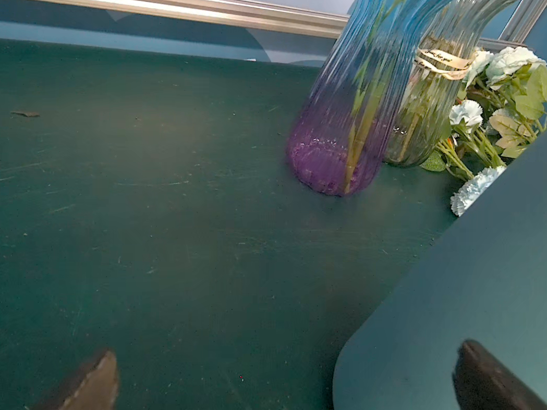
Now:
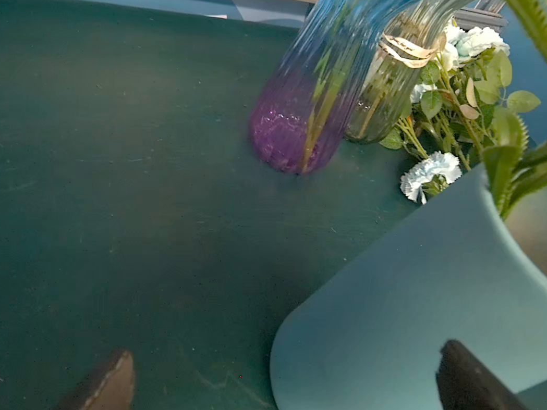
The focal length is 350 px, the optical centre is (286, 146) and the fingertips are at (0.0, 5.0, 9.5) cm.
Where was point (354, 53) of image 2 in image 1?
[393, 62]
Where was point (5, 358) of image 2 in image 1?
[36, 385]
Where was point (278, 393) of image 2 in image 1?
out of view
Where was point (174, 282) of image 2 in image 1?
[218, 305]
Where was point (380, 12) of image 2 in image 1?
[418, 11]
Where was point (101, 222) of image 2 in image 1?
[140, 243]
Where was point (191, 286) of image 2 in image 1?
[235, 310]
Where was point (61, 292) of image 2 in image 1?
[98, 314]
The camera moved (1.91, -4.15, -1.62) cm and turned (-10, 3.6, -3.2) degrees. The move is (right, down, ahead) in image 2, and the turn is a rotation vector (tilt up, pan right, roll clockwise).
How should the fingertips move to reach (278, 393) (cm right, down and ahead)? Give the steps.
Match in image 1: out of view, so can't triangulate
Estimated depth ≈ 23.6 cm
Right of the camera ≈ -0.5 cm
Down from the camera ≈ 15.5 cm
Offset = (right, down, depth) - fingertips = (-0.5, 15.5, 23.6) - (0.0, 5.0, 9.5) = (-0.5, 10.5, 14.1) cm
Between the fingers? no
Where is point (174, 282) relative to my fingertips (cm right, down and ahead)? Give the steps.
Match in image 1: (218, 305)
Lens distortion: small
Corrected for the turn = (218, 305) rotated by (10, -3.6, 3.2) degrees = (193, 233)
Parallax in y = 233 - 282 = -49 px
Pixels from centre = 233 - 146 = 87 px
Depth = (focal length × move down - pixels from centre × move ahead) / parallax = (350 × (-4.15) - 87 × (-1.62)) / (-49) = (-1452.5 - (-140.94)) / (-49) = -1311.56 / (-49) = 26.8 cm
Right of the camera ≈ -8.5 cm
Down from the camera ≈ 9.6 cm
Offset = (right, down, depth) - fingertips = (-8.5, 9.6, 26.8) - (0.0, 5.0, 9.5) = (-8.5, 4.6, 17.3) cm
Between the fingers? no
